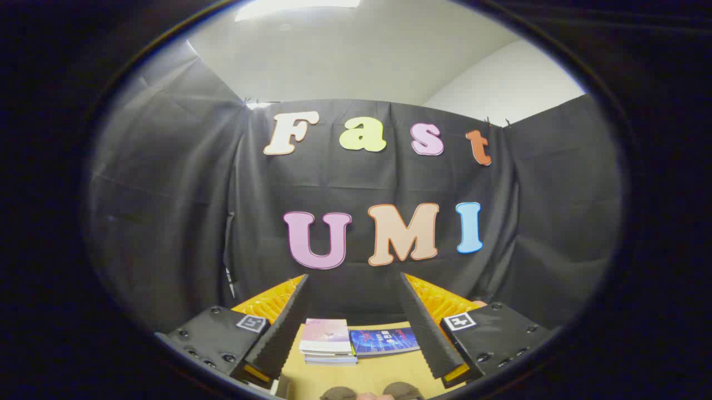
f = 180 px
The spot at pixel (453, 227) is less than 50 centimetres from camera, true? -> no
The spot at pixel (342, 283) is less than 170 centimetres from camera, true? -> yes
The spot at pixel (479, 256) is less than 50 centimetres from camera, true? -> no
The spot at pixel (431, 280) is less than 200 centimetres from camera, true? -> yes
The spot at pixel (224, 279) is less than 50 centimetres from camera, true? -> no
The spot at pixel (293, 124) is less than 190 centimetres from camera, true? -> yes
